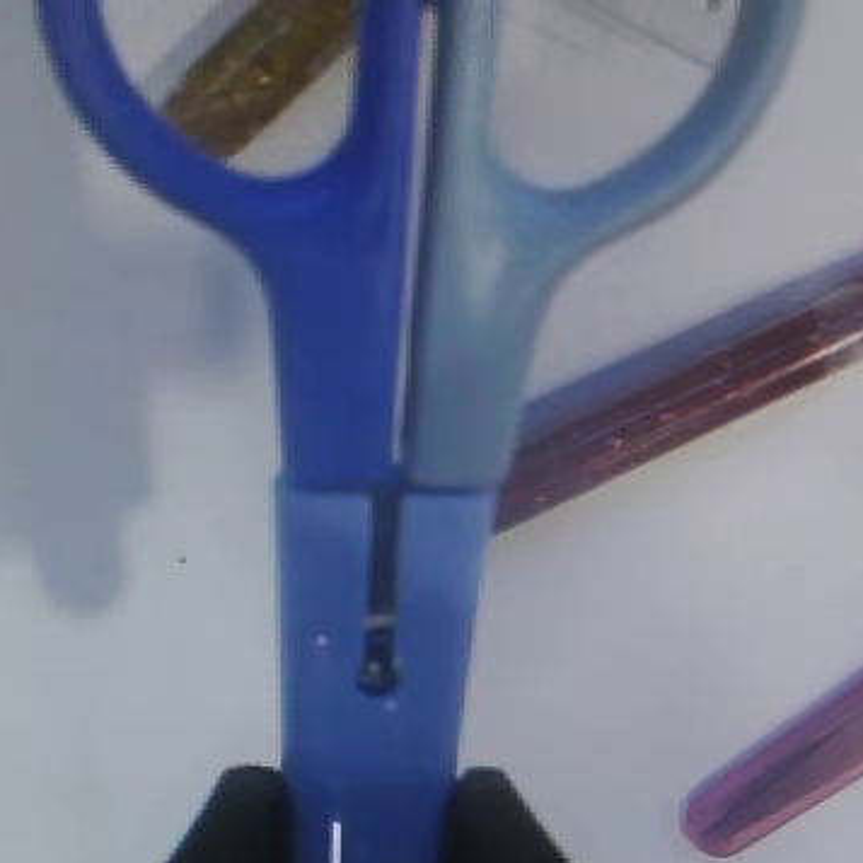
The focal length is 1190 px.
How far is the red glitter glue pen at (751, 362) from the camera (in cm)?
22.1
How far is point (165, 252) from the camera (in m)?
0.191
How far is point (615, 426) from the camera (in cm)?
20.9
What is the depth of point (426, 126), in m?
0.087
